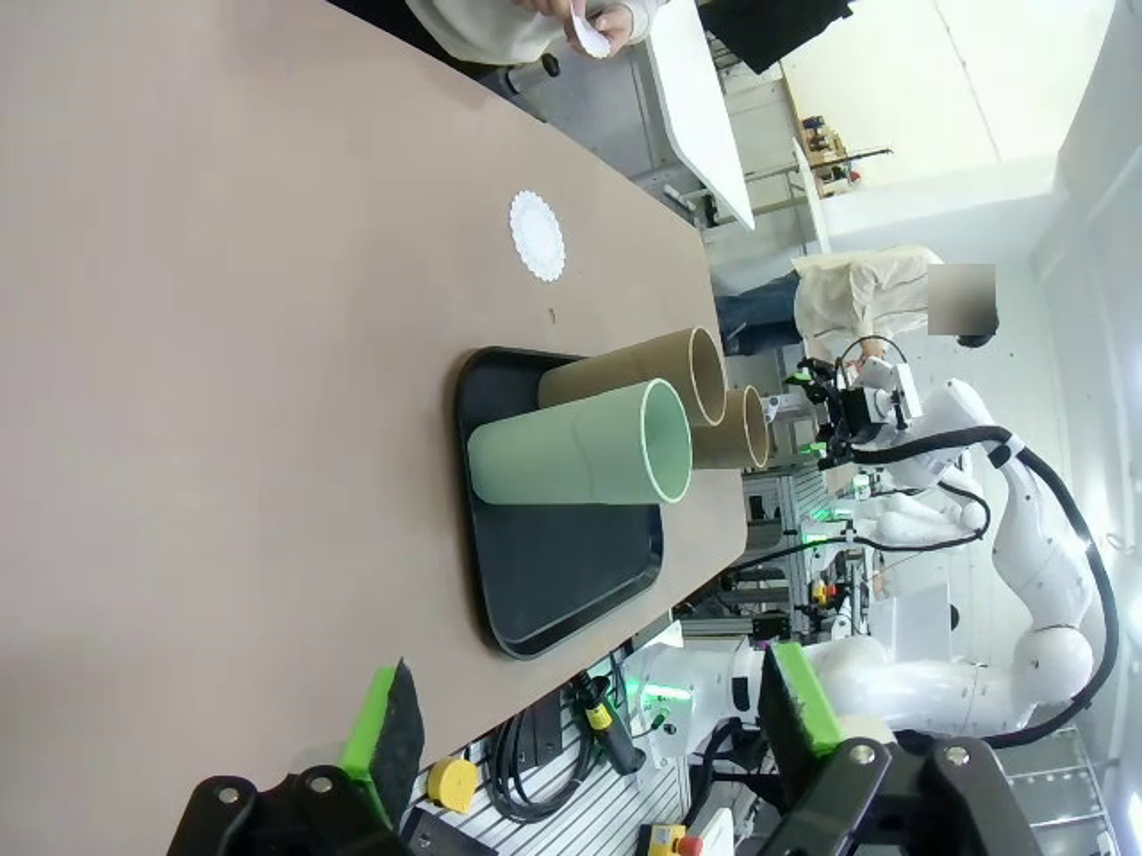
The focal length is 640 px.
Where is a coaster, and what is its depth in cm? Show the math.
Pixel: (537, 238)
Edge pixels: (526, 191), (548, 280)
Size in pixels = sqrt((548 - 526)^2 + (280 - 191)^2) = 92 px
Actual size: about 9.6 cm
Distance from the camera = focal length * actual size / size in pixels = 640 * 9.6 / 92 = 66.8 cm
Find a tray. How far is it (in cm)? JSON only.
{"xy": [555, 591], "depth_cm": 58.1}
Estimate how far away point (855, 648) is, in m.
0.843
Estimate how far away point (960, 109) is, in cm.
391.6
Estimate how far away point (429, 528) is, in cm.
46.0
